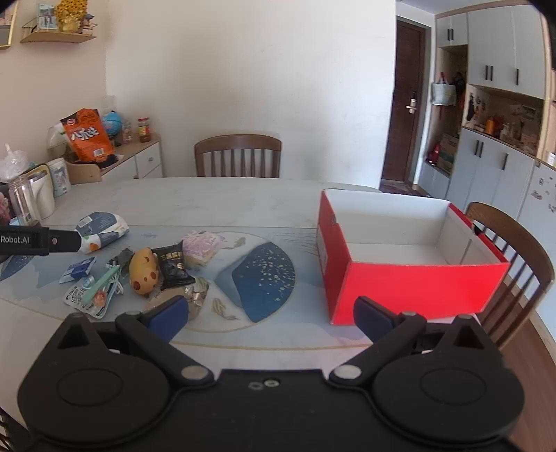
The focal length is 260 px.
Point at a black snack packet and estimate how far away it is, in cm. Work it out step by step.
Position in the image: (170, 256)
Edges: (168, 246), (178, 286)
Size in pixels = √((178 − 168)² + (286 − 246)²) = 41 px
True size ≈ 6.4 cm
Distance from the camera = focal length × true size ÷ size in pixels = 260 × 6.4 ÷ 41 = 40.6 cm
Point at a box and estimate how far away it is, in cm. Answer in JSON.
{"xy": [448, 145], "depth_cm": 214.3}
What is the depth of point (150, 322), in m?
0.090
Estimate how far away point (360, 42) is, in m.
1.018
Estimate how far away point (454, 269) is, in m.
0.268
